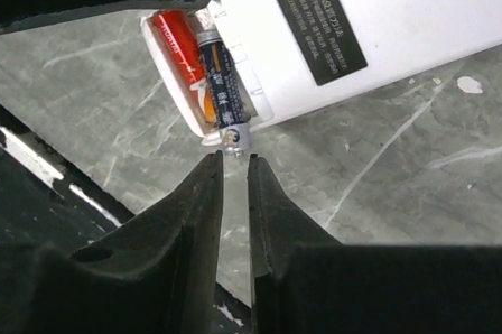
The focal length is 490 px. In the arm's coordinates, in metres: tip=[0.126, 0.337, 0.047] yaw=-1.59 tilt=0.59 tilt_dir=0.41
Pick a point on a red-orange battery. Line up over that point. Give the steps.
Red-orange battery: pixel (169, 21)
Going straight down, the gripper lands at: (252, 139)
Offset right in the image: about -0.029 m
Offset up in the image: about 0.039 m
Image right, in the arm's axes = (cos(yaw), sin(yaw)) = (cos(-1.59), sin(-1.59)) = (-0.019, -1.000)
Image up, in the arm's axes = (-sin(yaw), cos(yaw)) = (1.000, -0.019)
Move = offset right * image right + offset up * image up = -0.029 * (-0.019, -1.000) + 0.039 * (1.000, -0.019) = (0.040, 0.028) m
New position = tip + move = (0.126, 0.337) + (0.040, 0.028) = (0.166, 0.365) m
Distance to move = sqrt(0.040^2 + 0.028^2) = 0.049 m
Lined up before moving (within 0.02 m)? 0.049 >= 0.02, so no
